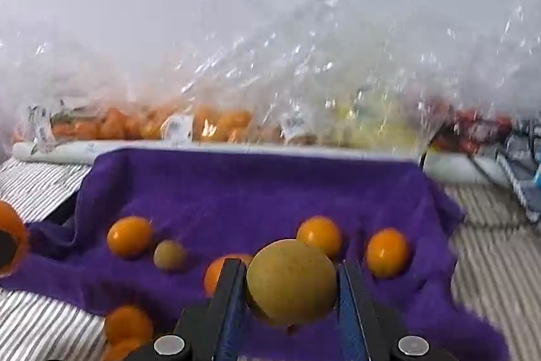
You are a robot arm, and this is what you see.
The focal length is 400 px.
**Question:** the depth at the yellow-green round fruit at (292, 282) (metres)? A rough figure will do.
**Answer:** 0.10m from the camera.

**Question:** Tell me if the yellow-green round fruit at (292, 282) would slide into a 0.042m opening without touching the sides.
**Answer:** yes

